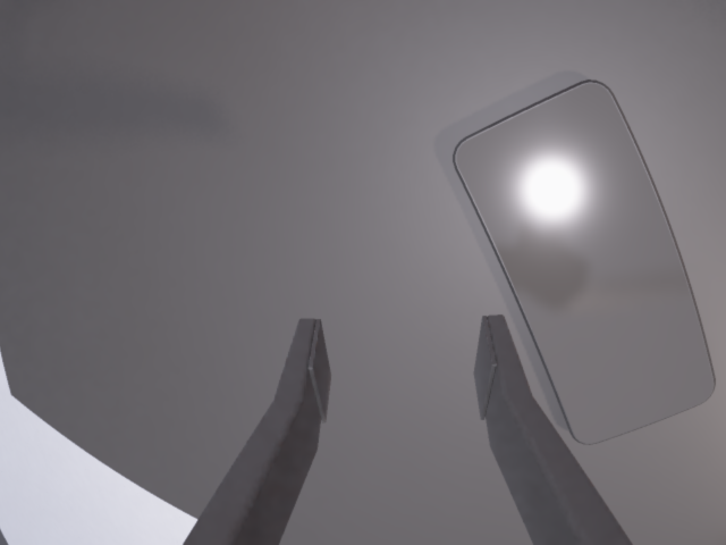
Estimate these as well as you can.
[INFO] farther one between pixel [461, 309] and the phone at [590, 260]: Pixel [461, 309]
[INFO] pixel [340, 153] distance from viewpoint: 0.220 m
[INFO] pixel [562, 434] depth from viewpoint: 0.208 m
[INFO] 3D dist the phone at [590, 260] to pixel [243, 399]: 0.221 m
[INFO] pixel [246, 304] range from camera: 0.263 m
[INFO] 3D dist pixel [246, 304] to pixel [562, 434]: 0.189 m
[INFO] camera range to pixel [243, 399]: 0.282 m
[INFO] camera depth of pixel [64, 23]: 0.284 m
